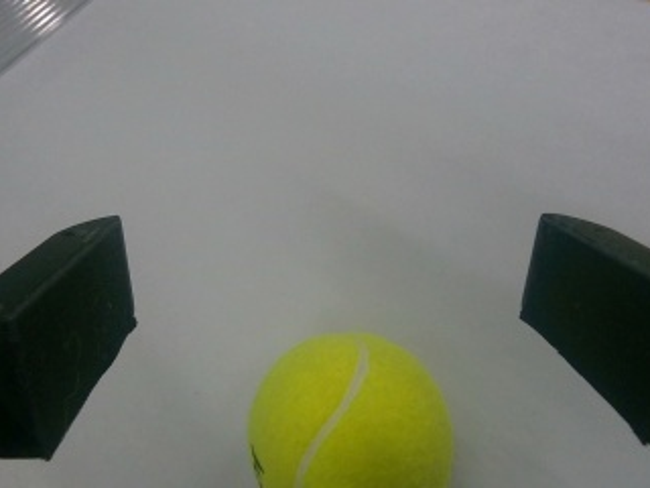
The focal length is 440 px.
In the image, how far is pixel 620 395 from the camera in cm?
7.8

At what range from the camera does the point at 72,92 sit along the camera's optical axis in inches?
11.97

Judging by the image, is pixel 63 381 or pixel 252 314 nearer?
pixel 63 381

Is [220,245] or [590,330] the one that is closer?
[590,330]

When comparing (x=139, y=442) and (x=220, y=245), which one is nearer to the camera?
(x=139, y=442)

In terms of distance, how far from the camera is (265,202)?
232 mm

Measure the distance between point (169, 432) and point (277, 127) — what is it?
0.168 meters

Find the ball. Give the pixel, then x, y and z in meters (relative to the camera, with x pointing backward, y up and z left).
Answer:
[352, 415], at (-0.121, -0.047, -0.007)

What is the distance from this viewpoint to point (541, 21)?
25.3 centimetres

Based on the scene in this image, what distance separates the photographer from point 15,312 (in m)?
0.059

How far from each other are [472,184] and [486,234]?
28mm

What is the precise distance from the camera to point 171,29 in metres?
0.317

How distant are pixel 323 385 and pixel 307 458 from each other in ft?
0.064

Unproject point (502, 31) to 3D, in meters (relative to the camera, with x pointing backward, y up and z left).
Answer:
(-0.256, 0.121, -0.100)

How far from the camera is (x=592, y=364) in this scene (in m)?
0.083

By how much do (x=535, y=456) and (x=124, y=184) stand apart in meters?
0.242

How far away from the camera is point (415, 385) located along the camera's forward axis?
131 millimetres

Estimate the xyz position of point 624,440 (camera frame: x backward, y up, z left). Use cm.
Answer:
(-16.1, -6.9, -10.4)
